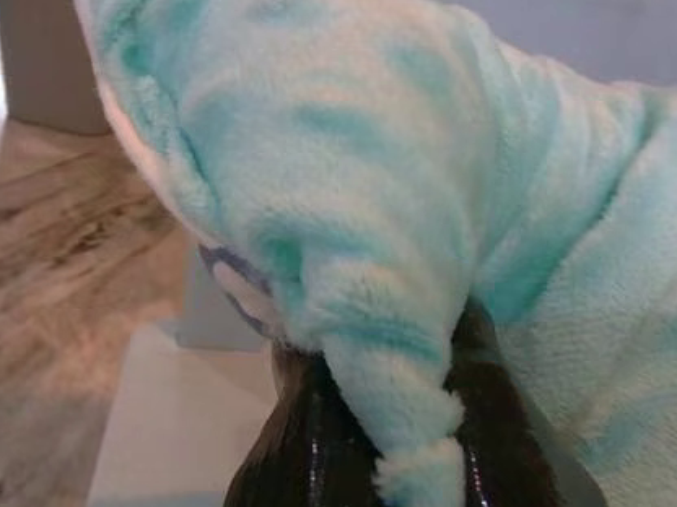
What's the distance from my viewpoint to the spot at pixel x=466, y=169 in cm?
8.4
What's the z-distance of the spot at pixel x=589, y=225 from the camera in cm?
10.3
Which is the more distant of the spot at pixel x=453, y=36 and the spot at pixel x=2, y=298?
spot at pixel x=2, y=298
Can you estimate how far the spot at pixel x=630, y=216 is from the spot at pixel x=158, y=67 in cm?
7.4
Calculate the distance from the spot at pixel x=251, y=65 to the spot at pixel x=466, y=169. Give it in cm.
3.0
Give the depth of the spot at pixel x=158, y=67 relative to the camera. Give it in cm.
9.6
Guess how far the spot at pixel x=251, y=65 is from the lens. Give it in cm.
8.1
